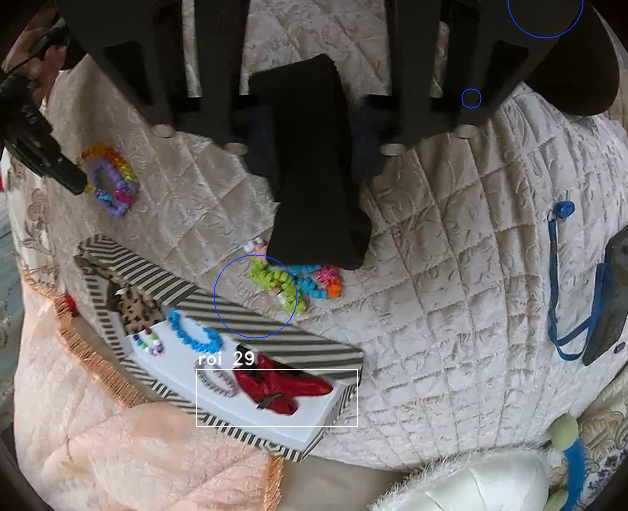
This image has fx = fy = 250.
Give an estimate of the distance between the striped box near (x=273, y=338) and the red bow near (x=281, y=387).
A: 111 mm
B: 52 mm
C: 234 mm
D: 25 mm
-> B
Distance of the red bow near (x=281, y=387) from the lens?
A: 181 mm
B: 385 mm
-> A
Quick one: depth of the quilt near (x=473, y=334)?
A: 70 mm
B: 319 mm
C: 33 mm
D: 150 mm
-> D
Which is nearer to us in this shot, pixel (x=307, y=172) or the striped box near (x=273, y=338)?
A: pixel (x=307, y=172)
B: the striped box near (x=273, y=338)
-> A
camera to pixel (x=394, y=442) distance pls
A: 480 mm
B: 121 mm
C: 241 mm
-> C
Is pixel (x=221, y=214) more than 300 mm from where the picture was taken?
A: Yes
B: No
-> B
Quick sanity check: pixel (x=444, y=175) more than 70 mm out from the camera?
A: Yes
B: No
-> A
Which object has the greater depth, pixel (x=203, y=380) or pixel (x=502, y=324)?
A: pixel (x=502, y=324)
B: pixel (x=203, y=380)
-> B
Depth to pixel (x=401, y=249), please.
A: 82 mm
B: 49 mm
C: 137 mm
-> C
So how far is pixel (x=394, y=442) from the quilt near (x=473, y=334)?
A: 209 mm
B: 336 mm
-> A
